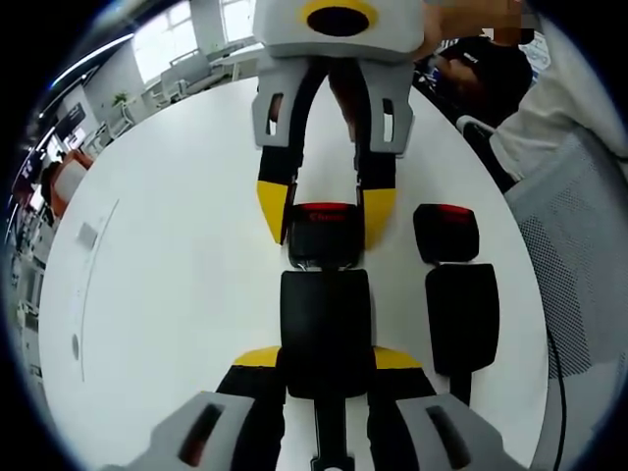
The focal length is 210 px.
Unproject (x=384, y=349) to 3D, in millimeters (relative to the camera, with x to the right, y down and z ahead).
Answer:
(31, 52, 95)

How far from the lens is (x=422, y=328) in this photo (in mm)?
126

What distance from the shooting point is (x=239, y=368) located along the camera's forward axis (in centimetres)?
7.8

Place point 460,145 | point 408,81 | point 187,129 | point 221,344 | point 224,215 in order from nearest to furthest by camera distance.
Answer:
point 408,81 < point 221,344 < point 224,215 < point 460,145 < point 187,129

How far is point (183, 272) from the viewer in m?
0.146

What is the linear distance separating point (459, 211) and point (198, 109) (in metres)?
0.501

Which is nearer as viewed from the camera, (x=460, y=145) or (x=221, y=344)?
(x=221, y=344)

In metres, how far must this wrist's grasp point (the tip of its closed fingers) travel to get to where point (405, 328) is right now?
0.054

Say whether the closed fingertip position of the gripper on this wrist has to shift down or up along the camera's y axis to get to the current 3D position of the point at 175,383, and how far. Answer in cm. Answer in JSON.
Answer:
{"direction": "down", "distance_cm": 4.3}

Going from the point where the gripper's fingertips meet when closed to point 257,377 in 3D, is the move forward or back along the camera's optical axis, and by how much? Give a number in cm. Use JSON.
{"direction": "back", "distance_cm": 4.4}

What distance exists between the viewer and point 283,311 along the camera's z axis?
10.5 cm

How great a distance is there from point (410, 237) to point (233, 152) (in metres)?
0.219

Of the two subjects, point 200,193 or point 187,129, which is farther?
point 187,129

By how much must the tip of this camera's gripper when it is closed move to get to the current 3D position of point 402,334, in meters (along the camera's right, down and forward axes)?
(0.050, -0.001, 0.010)

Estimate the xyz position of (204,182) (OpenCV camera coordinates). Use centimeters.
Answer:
(-13.2, -7.4, 19.5)

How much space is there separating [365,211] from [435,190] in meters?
0.110

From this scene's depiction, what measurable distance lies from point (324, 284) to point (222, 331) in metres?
0.083

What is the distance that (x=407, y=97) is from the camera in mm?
90

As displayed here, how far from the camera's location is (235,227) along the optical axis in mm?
166

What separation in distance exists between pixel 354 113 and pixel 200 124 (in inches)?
12.24

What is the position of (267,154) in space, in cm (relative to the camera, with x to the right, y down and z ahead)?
(-3.5, -5.9, 11.8)

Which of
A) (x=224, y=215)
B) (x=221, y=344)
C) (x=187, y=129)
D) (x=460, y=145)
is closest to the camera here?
(x=221, y=344)

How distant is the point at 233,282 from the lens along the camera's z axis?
14.3 cm

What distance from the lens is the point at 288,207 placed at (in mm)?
139

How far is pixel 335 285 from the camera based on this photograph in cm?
10.9

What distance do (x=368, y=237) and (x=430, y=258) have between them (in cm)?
4.8

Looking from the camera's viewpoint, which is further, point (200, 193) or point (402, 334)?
point (200, 193)
